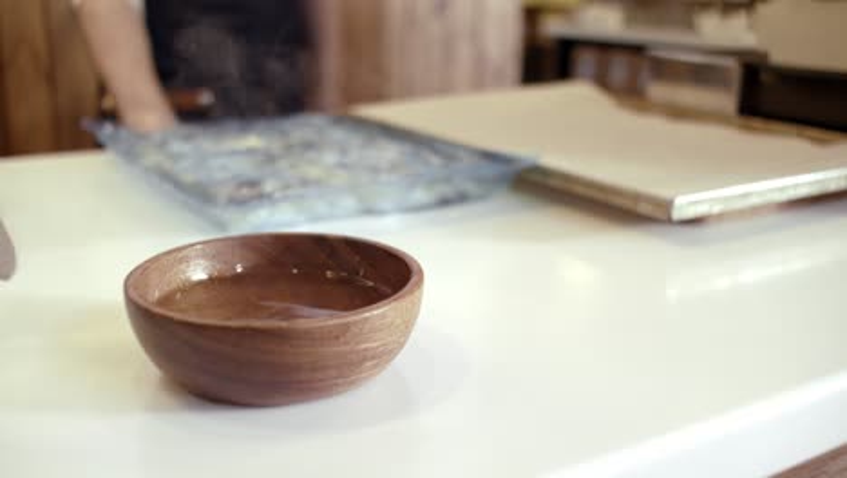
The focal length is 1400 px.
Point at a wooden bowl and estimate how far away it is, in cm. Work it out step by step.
Pixel: (274, 314)
Edges: (133, 321), (418, 306)
Span in pixels = √((418 - 133)² + (321 - 306)²) = 285 px
Actual span ≈ 14.3 cm
Distance = focal length × actual span / span in pixels = 1400 × 14.3 / 285 = 70.2 cm
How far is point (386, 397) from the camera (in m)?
0.714
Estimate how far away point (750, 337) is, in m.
0.793
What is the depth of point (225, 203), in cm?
95.3
